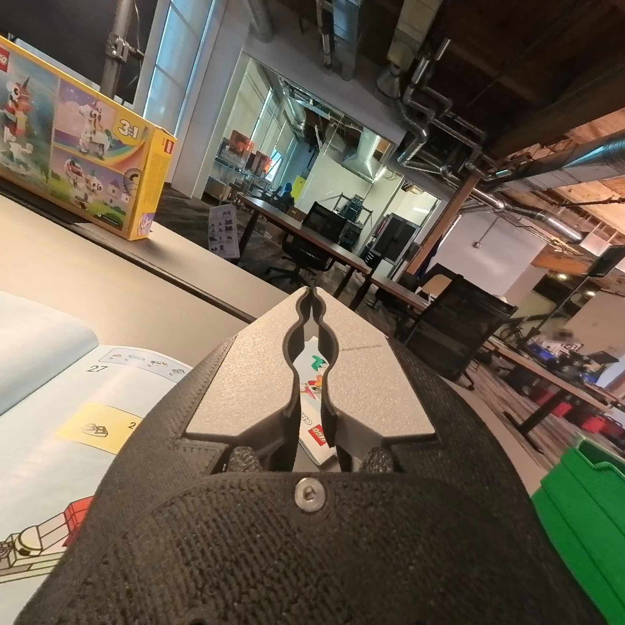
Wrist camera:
The image puts the spot at pixel (431, 290) at a depth of 8 feet.
The estimated depth of the spot at pixel (623, 219) from the camera is 14 feet.
Looking through the camera, the spot at pixel (214, 151) is about 16 feet away.
The image puts the spot at pixel (207, 94) at a depth of 14 feet.
Between the spot at pixel (146, 517) and the spot at pixel (173, 398), the one lying at greater depth is the spot at pixel (173, 398).
Straight-line distance, the spot at pixel (431, 290) to the spot at pixel (214, 151): 15 feet.
The segment joining the spot at pixel (173, 398) and the spot at pixel (623, 219) has a length of 22 feet.
The estimated distance from the spot at pixel (207, 94) to the spot at pixel (8, 537) is 19 feet.
